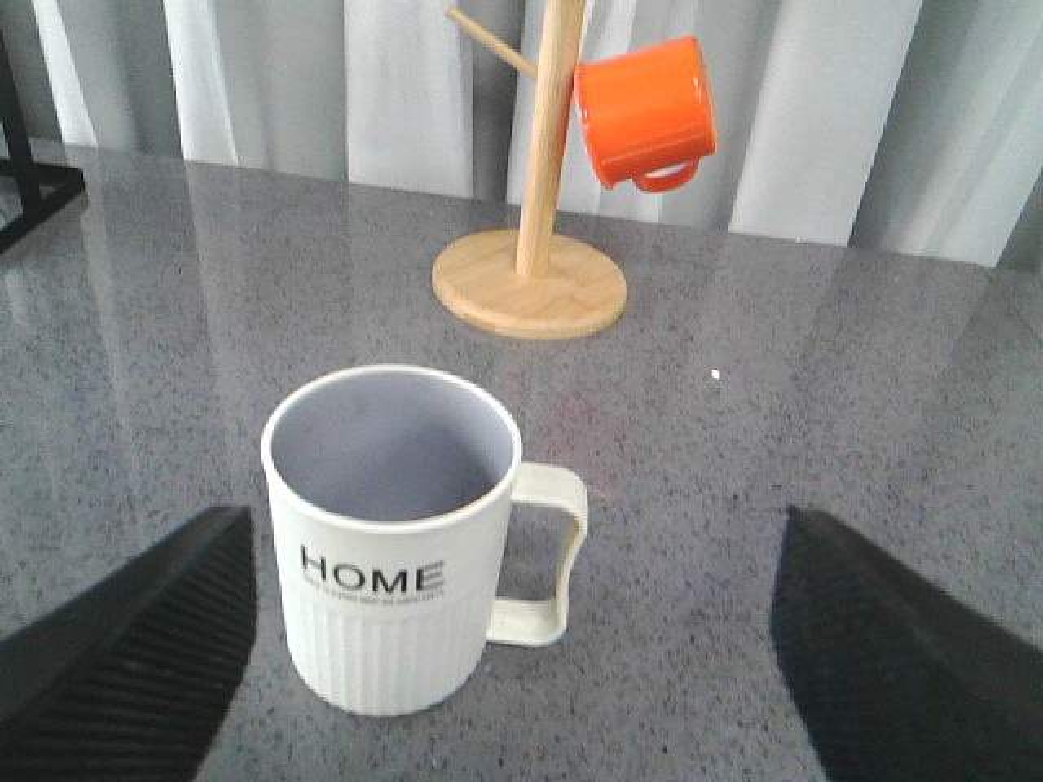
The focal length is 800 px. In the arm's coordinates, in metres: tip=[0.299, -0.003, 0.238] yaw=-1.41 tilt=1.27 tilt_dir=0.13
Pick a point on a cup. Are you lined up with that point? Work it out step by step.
Cup: pixel (400, 528)
Spot straight below the gripper: below the picture
Gap right in the picture ≈ -0.030 m
Gap up in the picture ≈ 0.080 m
Picture right, in the arm's axes = (cos(yaw), sin(yaw)) = (cos(-1.41), sin(-1.41)) = (0.160, -0.987)
Picture up, in the arm's axes = (-sin(yaw), cos(yaw)) = (0.987, 0.160)
Move = gap right * picture right + gap up * picture up = -0.030 * (0.160, -0.987) + 0.080 * (0.987, 0.160) = (0.074, 0.042) m
Target = tip + move = (0.299, -0.003) + (0.074, 0.042) = (0.373, 0.039) m
Length of the move = sqrt(0.074^2 + 0.042^2) = 0.085 m
Lined up (within 0.02 m)? 0.085 >= 0.02, so no
